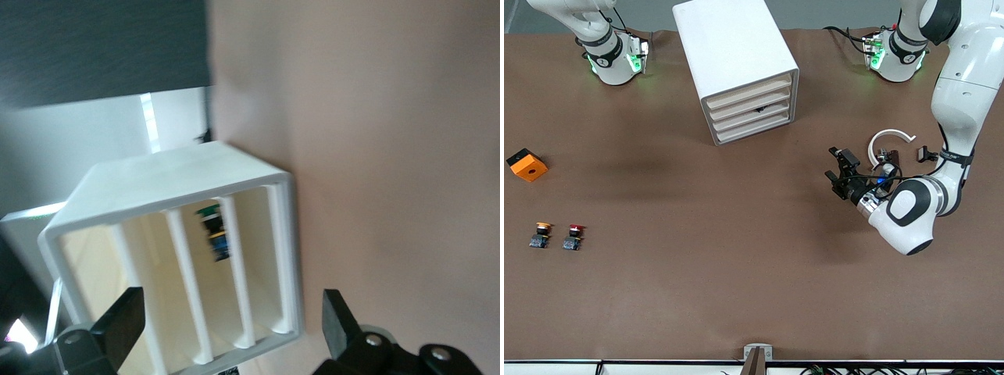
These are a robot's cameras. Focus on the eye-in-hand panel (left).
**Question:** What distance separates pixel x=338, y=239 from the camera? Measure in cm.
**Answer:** about 33 centimetres

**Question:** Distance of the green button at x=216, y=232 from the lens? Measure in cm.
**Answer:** about 42 centimetres

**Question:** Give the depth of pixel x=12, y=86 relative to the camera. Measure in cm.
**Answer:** about 227 centimetres

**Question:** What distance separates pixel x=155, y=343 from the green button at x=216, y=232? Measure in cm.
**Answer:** about 17 centimetres

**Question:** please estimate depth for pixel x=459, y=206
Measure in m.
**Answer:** about 0.18 metres

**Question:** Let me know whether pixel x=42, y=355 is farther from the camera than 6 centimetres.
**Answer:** yes

